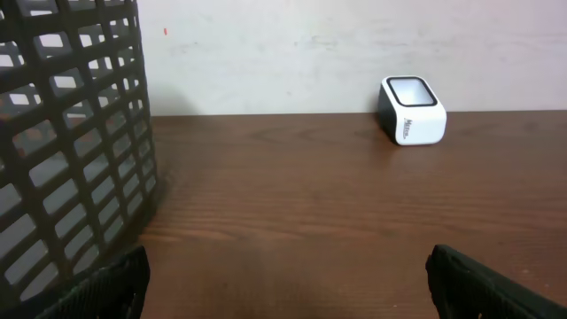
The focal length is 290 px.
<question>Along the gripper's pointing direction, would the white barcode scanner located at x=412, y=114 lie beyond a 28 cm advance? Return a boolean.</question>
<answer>true</answer>
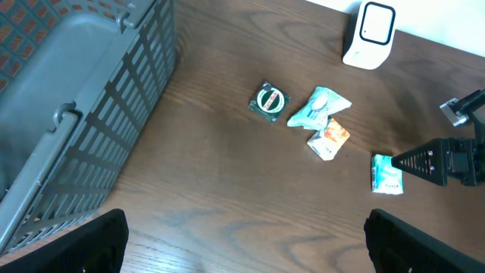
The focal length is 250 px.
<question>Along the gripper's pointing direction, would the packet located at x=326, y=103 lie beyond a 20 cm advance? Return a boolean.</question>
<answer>true</answer>
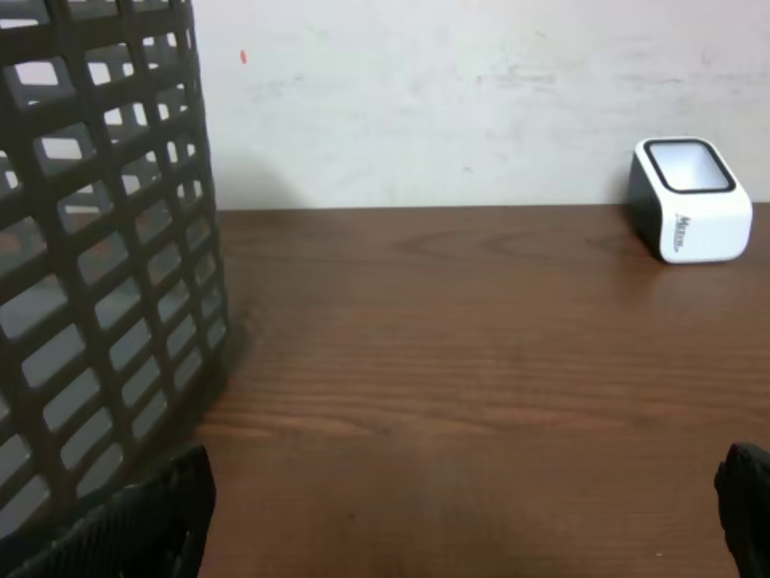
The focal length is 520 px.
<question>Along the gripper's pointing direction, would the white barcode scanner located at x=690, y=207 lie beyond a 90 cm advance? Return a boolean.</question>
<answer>false</answer>
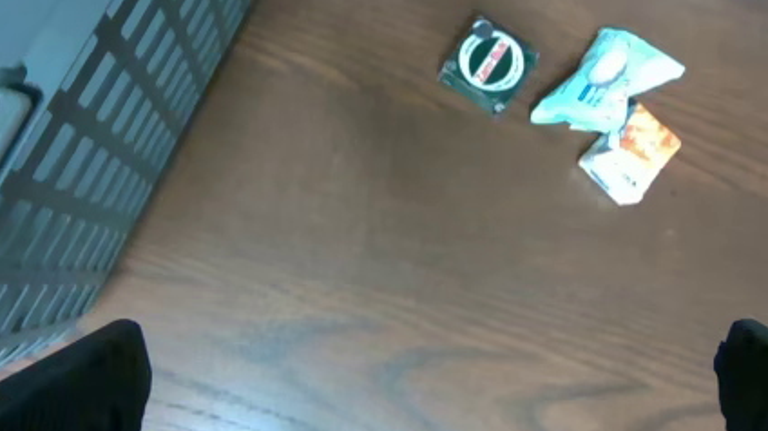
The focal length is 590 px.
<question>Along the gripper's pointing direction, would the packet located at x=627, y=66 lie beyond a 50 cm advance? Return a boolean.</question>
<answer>false</answer>
